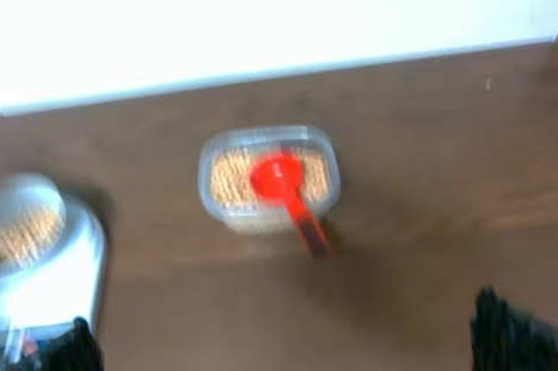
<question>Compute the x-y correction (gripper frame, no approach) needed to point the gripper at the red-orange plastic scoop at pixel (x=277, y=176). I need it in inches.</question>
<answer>Move the gripper 0.1 inches right and 3.4 inches down.</answer>
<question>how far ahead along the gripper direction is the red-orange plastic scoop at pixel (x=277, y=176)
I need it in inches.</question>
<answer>It's 14.0 inches.</answer>
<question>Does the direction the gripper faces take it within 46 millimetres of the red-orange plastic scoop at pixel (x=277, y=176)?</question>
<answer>No</answer>
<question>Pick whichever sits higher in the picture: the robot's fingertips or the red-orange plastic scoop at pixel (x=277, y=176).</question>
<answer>In the picture, the red-orange plastic scoop at pixel (x=277, y=176) appears higher than the robot's fingertips.</answer>
